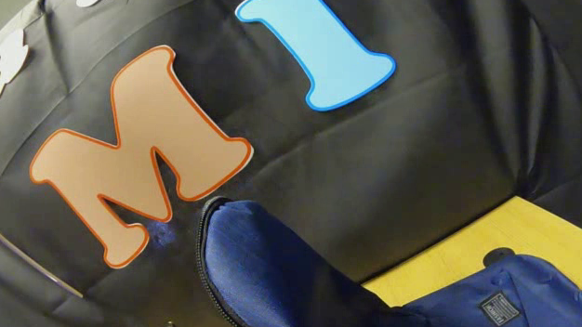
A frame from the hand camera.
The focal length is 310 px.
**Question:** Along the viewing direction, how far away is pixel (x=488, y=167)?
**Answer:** In camera coordinates, pixel (x=488, y=167) has a depth of 48.4 centimeters.

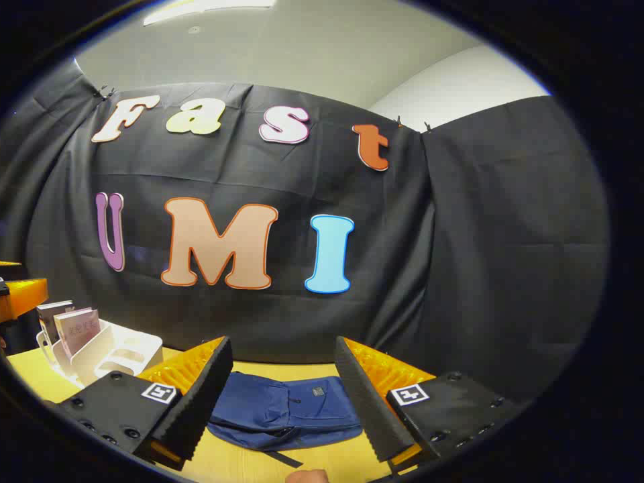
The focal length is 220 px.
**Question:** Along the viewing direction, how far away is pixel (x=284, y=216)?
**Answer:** In camera coordinates, pixel (x=284, y=216) has a depth of 70.3 centimeters.

